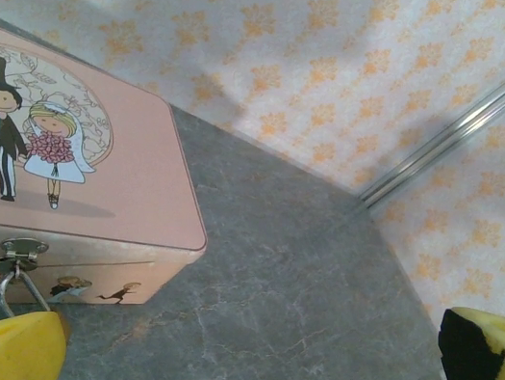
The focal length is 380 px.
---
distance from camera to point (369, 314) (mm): 552
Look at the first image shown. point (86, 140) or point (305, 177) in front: point (86, 140)
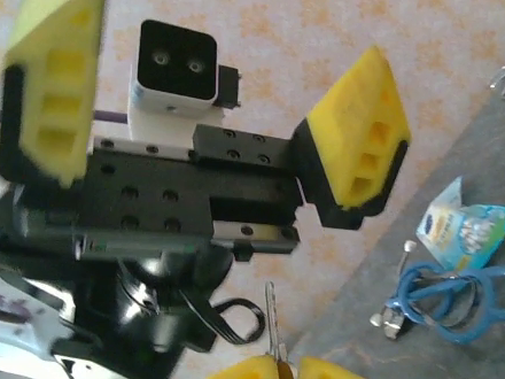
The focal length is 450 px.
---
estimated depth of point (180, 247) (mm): 182
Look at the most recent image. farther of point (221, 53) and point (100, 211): point (221, 53)
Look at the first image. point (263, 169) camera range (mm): 617
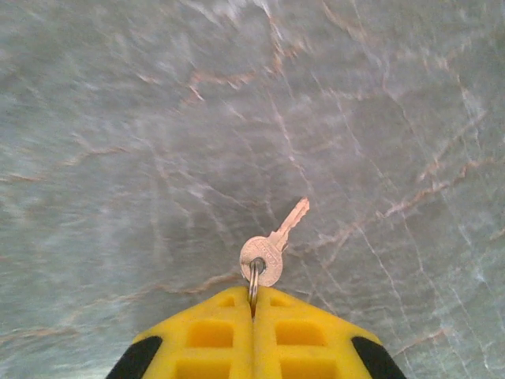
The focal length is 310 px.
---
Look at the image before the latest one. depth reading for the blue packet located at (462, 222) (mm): 448
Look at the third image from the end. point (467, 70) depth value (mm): 685
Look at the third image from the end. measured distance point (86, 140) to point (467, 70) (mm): 682
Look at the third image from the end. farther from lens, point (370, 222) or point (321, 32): point (370, 222)
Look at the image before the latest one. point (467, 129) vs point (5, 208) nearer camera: point (5, 208)
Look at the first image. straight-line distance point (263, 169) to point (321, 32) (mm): 225
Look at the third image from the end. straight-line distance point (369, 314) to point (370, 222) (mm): 278
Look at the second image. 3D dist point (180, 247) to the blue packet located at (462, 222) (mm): 362
